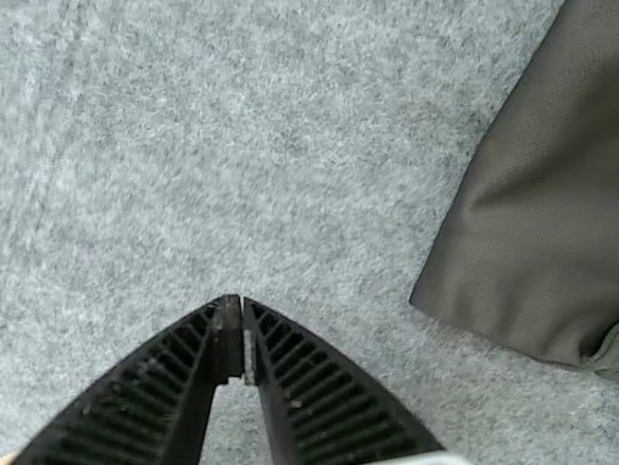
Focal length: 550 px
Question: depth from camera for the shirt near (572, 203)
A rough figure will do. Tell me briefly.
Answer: Estimated at 24 centimetres.

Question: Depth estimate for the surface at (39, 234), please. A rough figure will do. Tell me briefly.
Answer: The surface at (39, 234) sits about 22 centimetres away.

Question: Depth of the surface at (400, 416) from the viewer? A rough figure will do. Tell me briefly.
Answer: 9 centimetres or so.

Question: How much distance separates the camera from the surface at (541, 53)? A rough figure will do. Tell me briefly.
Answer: The depth is 22 centimetres.

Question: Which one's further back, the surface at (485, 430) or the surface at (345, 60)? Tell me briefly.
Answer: The surface at (485, 430) is further away.

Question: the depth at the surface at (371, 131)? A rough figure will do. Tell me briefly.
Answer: Roughly 22 centimetres.

